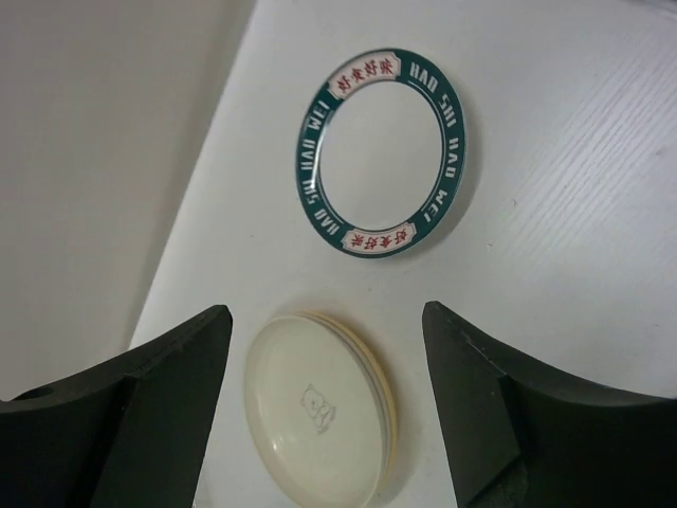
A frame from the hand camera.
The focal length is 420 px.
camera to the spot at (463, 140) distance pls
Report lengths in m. Roughly 0.322 m.
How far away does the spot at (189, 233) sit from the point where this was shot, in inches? I'd say 23.0 in.
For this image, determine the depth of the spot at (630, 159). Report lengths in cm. Looks like 26.3 cm.
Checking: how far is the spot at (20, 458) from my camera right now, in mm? That's 54 mm.
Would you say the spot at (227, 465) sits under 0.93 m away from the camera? Yes
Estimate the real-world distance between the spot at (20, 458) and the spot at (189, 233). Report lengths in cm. It's about 56.0 cm.
